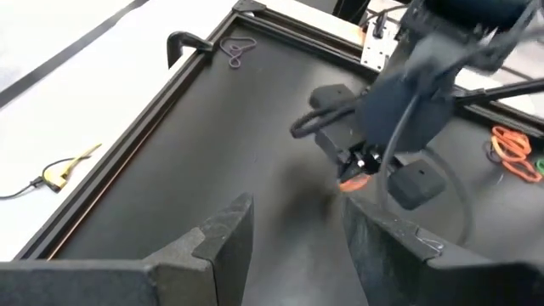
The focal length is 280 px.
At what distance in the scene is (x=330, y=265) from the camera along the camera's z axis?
35.4 cm

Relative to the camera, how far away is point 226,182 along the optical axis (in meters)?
0.388

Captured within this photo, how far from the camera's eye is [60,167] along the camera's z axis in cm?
116.8

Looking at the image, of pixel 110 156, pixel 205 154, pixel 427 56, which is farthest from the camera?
pixel 205 154

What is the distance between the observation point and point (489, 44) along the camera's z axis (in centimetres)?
20.2

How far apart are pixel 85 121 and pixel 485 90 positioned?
156.0 centimetres

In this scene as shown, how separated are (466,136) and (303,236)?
42.5 cm

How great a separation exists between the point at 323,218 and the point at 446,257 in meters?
0.338

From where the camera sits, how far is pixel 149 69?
1.602 metres

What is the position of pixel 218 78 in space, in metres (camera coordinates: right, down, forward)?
(-0.100, -0.140, 0.496)

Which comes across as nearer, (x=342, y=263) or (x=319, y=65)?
(x=342, y=263)

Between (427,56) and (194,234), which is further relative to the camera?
(427,56)

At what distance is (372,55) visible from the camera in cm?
60.6

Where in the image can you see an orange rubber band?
(354, 179)

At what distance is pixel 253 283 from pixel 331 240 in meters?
0.119

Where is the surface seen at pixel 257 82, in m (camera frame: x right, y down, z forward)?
(-0.030, -0.138, 0.512)

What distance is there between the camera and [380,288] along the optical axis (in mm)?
77

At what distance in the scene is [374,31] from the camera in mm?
657
